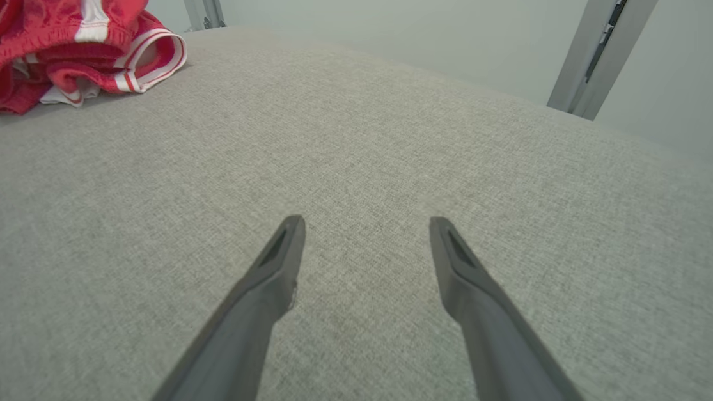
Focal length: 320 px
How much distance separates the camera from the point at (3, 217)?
18 cm.
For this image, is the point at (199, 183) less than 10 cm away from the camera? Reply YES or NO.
NO.
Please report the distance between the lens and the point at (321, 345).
12 cm.
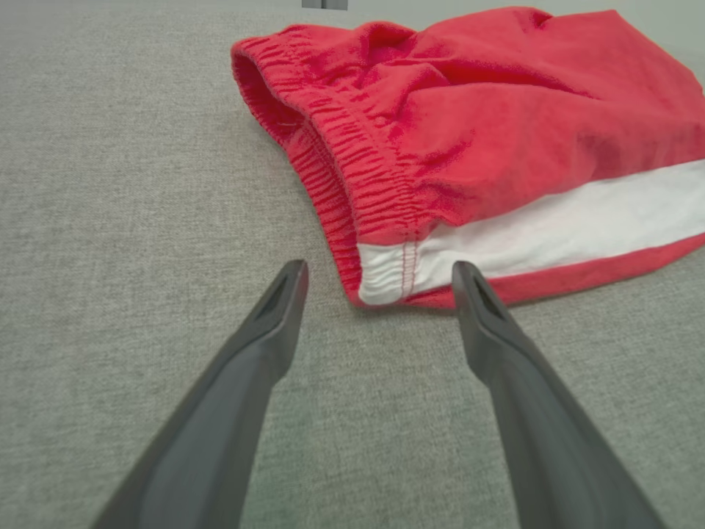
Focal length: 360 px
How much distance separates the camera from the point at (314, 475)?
10 cm.
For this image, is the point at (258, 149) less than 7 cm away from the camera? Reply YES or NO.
NO.
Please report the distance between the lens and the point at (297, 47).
15 cm.
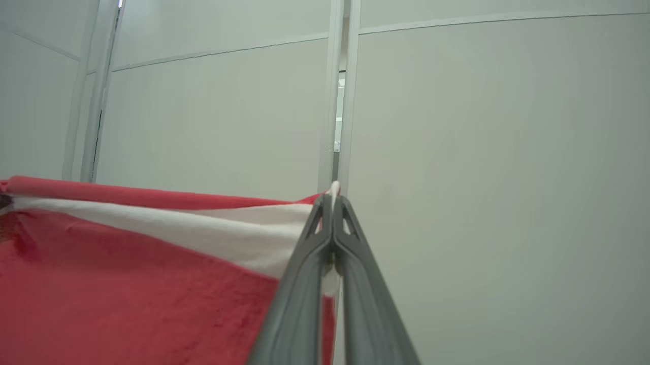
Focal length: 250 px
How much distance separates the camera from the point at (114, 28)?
95 cm.
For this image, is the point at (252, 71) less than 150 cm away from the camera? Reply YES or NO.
YES.
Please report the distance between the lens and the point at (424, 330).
59 cm.
